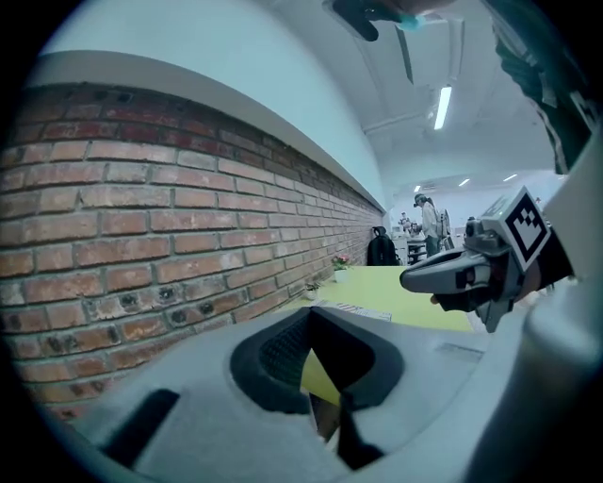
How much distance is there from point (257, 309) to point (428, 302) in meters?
0.583

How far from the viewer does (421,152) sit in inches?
99.00

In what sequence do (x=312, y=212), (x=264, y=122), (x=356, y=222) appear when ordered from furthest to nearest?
(x=356, y=222) → (x=312, y=212) → (x=264, y=122)

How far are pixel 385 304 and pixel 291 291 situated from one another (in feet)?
1.203

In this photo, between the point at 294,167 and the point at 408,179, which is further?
the point at 408,179

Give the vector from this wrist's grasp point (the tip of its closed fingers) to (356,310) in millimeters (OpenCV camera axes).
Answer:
(141, 151, 256)

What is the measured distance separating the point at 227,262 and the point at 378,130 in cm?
303.4

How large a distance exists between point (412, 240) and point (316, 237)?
6.913 ft

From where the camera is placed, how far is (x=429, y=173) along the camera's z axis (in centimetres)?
253.9

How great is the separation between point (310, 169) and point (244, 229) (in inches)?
21.98

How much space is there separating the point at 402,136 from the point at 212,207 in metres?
4.075

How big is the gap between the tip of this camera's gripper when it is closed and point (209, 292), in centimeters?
34.6

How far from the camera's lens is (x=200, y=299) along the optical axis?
0.300m

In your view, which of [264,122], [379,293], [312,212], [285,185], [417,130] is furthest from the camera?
[417,130]

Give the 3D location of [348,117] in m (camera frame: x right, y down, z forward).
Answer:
(0.481, -1.341, 1.245)

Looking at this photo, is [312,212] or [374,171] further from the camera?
[374,171]

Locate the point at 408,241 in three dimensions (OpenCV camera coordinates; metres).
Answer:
(1.704, 0.030, 2.028)

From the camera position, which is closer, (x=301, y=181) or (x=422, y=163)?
(x=301, y=181)

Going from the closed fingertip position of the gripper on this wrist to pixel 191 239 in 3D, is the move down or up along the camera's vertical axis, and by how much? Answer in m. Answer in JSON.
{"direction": "up", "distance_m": 0.054}

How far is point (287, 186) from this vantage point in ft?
2.006

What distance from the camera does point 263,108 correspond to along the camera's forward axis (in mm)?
343

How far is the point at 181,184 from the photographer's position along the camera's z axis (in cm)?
28.1

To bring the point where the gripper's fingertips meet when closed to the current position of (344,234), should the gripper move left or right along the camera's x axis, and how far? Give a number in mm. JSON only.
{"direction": "right", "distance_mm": 308}

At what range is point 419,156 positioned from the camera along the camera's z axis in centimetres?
257.1

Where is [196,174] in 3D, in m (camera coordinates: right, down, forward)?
(-0.292, -0.174, 0.312)

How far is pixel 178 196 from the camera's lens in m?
0.277

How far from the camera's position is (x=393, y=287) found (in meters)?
0.554
